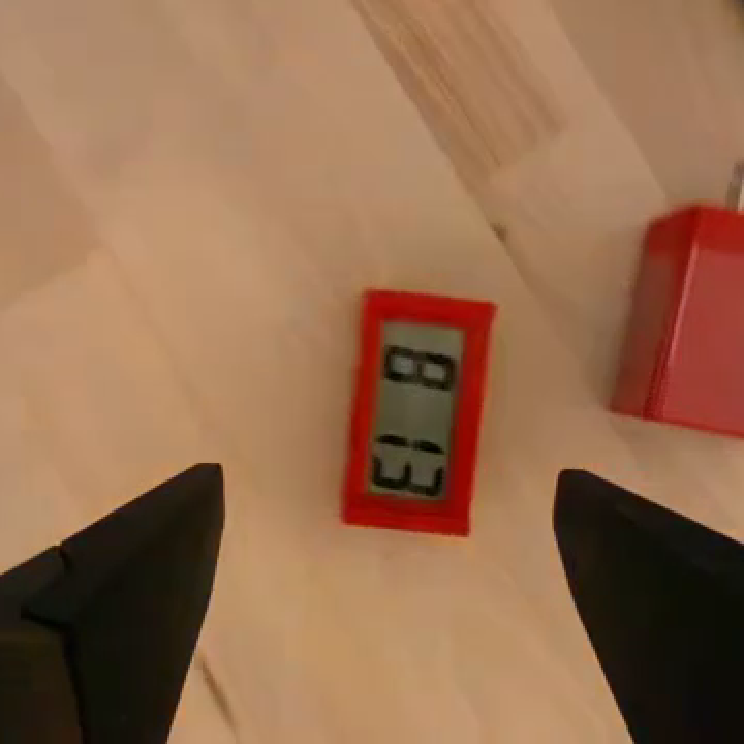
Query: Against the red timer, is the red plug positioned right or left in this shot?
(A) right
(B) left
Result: A
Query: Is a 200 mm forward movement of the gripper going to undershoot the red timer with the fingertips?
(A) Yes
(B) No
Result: B
